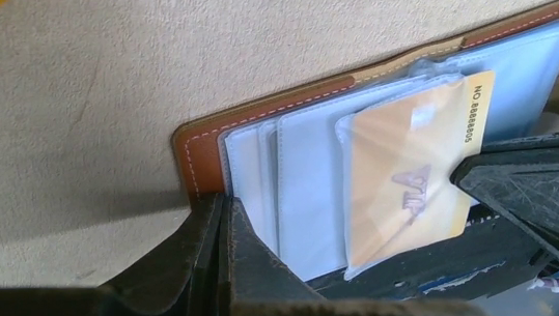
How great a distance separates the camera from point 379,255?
0.648 feet

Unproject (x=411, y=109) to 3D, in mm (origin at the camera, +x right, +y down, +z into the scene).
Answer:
(43, -16, 151)

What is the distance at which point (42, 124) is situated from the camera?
0.103 metres

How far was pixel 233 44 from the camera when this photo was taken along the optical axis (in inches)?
4.47

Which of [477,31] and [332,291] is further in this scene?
[332,291]

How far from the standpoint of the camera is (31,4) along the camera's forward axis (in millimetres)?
84

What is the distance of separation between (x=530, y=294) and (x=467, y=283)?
182 millimetres

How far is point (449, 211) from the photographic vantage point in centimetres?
19.6

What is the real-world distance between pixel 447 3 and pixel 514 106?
6.5 cm

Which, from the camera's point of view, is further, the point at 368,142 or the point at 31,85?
the point at 368,142

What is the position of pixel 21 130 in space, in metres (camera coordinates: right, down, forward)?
(-0.062, -0.007, 0.101)

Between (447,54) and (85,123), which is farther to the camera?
(447,54)

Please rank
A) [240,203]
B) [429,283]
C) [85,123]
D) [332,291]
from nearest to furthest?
[85,123], [240,203], [332,291], [429,283]

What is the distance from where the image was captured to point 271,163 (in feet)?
0.469

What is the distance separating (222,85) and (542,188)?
4.99 inches

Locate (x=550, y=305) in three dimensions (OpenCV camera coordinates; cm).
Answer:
(32.3, 17.5, 56.8)

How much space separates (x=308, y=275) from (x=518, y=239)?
0.209 meters

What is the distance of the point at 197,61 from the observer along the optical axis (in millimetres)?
112

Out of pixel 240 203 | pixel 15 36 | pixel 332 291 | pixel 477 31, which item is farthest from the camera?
pixel 332 291

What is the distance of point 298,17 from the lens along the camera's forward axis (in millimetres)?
117

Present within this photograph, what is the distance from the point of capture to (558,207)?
17.4 cm

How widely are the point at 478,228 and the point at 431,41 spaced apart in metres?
0.170

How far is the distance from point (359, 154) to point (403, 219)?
0.156 feet
